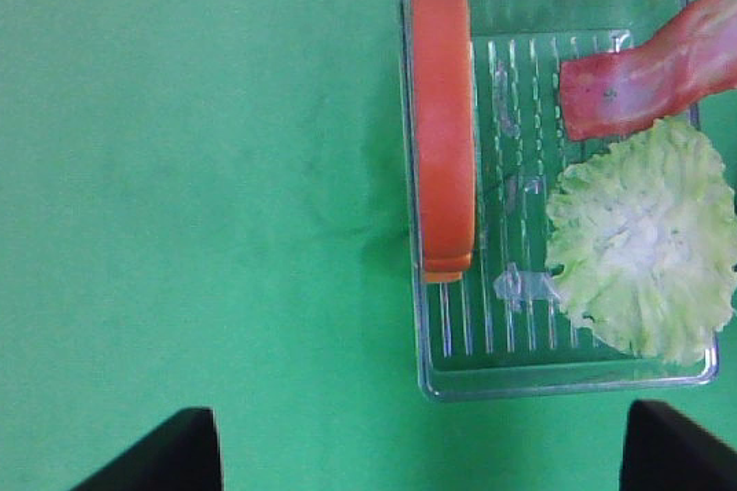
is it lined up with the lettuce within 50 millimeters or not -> No.
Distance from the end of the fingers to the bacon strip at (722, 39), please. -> About 246 millimeters.
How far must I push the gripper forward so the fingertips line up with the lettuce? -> About 220 millimeters.
